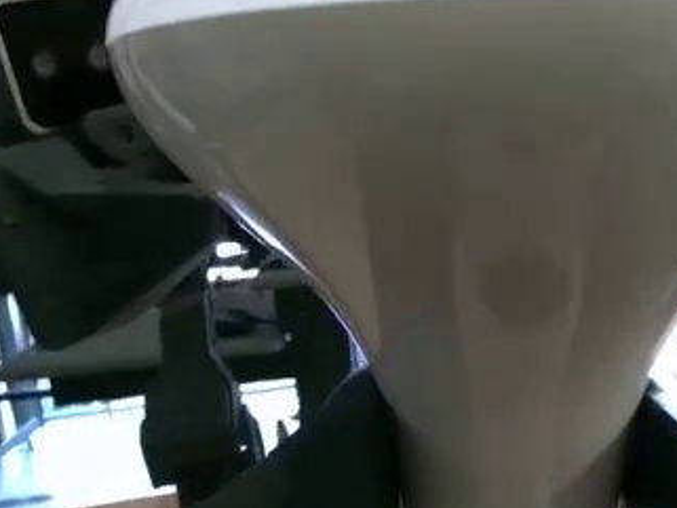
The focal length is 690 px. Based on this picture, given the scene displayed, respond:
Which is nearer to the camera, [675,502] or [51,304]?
[675,502]

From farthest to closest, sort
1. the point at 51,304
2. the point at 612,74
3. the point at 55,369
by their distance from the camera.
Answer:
the point at 55,369, the point at 51,304, the point at 612,74

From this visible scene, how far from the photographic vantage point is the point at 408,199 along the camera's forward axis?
0.219 ft

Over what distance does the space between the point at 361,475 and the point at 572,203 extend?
3.8 cm

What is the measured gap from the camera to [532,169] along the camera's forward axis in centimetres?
6.2

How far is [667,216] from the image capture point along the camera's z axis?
0.063m

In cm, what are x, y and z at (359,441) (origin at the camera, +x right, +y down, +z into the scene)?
(0.3, 2.2, 7.9)

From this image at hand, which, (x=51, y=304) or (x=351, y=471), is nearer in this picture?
(x=351, y=471)

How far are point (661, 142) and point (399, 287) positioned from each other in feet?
0.100

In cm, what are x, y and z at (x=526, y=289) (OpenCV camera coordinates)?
(2.0, 0.4, 6.9)

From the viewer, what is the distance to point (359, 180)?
0.222 ft

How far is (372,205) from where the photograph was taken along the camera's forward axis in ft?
0.227

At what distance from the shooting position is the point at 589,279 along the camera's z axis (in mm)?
67

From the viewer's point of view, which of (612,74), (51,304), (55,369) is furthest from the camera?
(55,369)

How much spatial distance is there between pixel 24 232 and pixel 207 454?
37.7 cm

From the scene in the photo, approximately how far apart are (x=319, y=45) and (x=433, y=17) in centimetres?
1.1

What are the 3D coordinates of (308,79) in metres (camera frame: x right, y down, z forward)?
(-0.002, -0.016, 0.064)

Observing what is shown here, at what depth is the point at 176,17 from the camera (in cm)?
6.9

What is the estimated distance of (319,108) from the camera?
0.065m

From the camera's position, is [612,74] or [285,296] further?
[285,296]

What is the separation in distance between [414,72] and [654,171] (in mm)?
24

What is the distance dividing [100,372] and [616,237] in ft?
2.930

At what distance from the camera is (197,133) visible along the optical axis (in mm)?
75
